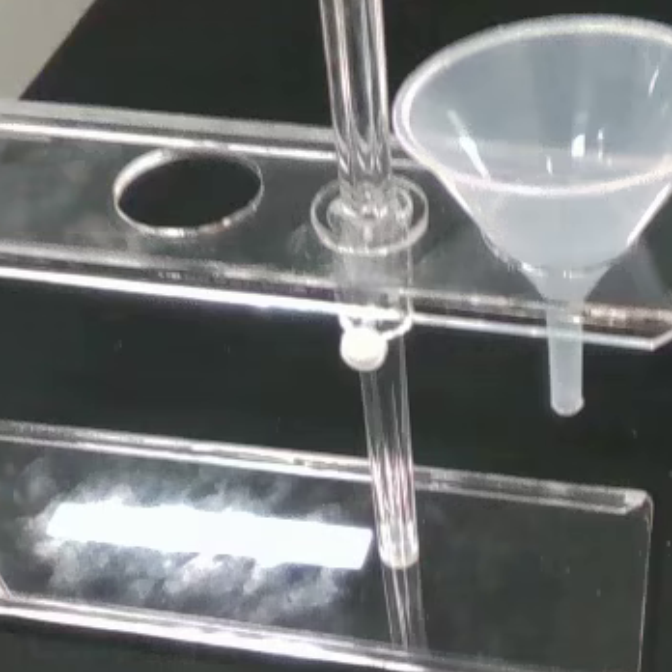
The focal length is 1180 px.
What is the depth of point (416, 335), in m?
0.579
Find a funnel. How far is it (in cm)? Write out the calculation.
Pixel: (562, 124)
Opposite edges: (396, 99), (640, 232)
Size in the image = sqrt((640 - 396)**2 + (232 - 99)**2) = 278 px
Physical size ~ 7.6 cm
Distance from the camera = focal length * physical size / size in the image = 1180 * 7.6 / 278 = 32.3 cm
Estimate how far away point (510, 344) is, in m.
0.571
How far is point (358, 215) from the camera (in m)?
0.346
